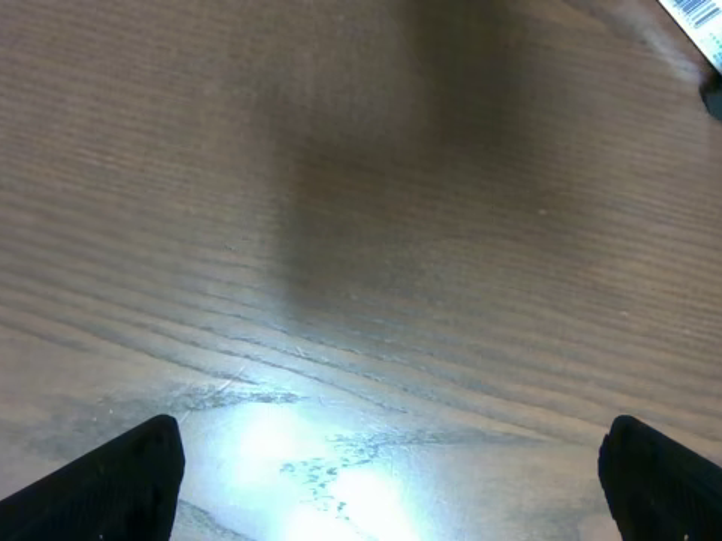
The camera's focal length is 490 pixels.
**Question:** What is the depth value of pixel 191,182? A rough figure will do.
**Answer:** 21 cm

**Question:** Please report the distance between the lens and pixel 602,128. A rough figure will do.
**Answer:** 21 cm

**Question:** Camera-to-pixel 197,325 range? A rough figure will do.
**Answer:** 21 cm

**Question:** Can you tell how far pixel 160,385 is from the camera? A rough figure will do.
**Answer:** 21 cm

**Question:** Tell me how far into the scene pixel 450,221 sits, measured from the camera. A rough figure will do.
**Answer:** 21 cm

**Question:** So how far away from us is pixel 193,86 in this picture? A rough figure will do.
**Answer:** 21 cm

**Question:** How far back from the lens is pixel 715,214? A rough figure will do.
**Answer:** 21 cm

